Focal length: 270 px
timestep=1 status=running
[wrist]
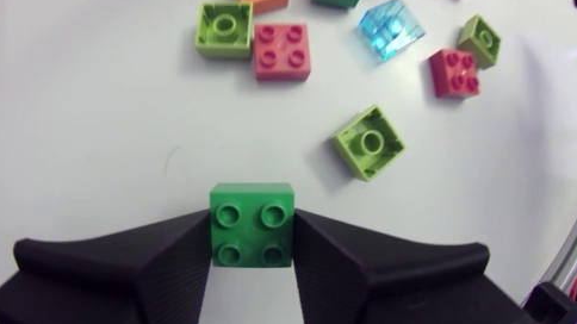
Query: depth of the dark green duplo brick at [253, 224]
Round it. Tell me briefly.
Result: I'd say 4 inches.
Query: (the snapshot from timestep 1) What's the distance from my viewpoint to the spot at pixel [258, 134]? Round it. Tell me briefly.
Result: 6 inches.
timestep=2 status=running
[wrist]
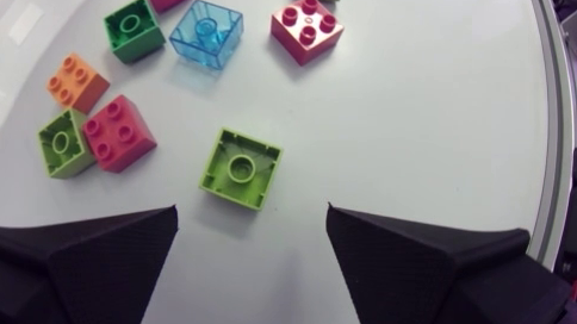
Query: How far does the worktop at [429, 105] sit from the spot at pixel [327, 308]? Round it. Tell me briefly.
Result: 6 inches
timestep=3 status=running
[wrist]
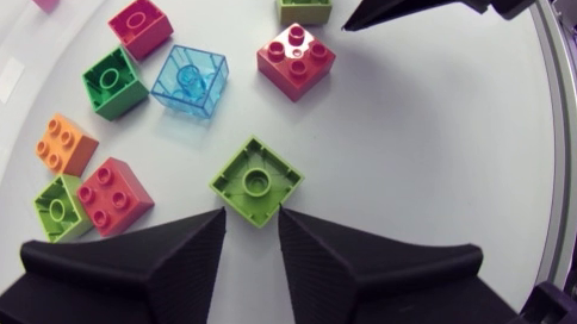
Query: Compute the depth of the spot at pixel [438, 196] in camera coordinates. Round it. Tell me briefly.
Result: 6 inches or so.
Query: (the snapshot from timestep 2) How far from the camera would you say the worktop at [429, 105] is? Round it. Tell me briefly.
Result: About 7 inches from the camera.
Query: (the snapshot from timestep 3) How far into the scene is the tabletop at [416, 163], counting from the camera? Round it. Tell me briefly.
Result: The depth is 6 inches.
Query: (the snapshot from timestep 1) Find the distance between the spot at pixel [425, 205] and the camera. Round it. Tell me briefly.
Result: The depth is 7 inches.
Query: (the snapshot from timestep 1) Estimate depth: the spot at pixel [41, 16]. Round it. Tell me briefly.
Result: I'd estimate 6 inches.
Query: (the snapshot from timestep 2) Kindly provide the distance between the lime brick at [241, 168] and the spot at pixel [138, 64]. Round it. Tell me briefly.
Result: My estimate is 4 inches.
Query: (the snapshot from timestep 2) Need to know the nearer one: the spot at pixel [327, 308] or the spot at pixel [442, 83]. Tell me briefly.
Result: The nearer one is the spot at pixel [327, 308].
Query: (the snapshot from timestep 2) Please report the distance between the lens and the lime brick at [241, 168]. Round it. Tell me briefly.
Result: Estimated at 5 inches.
